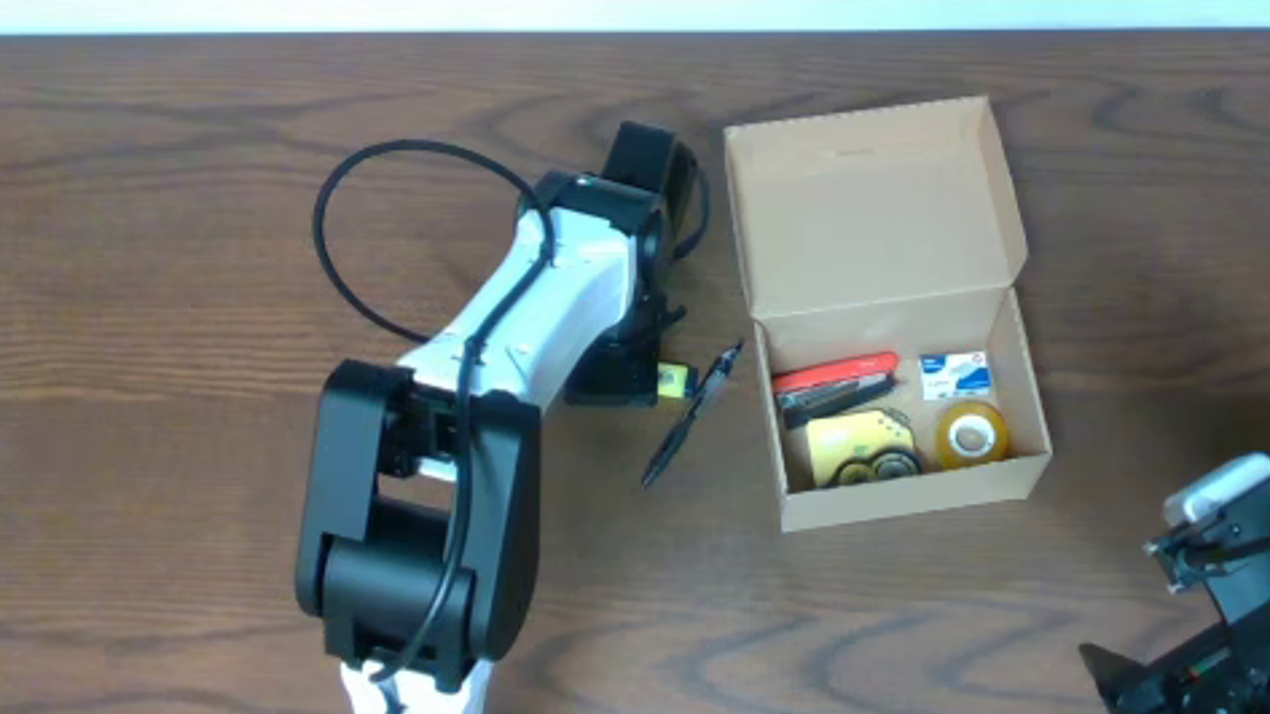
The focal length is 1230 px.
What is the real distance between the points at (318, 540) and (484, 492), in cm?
8.1
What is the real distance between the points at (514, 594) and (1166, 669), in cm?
29.1
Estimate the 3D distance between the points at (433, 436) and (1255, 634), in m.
0.36
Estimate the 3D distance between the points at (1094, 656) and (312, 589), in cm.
35.3
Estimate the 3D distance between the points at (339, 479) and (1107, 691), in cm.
34.0
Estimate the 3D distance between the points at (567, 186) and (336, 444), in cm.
24.0
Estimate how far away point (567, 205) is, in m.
0.68
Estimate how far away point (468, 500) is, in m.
0.53
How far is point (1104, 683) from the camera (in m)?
0.51
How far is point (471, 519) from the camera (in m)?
0.53
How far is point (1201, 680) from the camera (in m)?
0.49
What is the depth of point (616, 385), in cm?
86.5
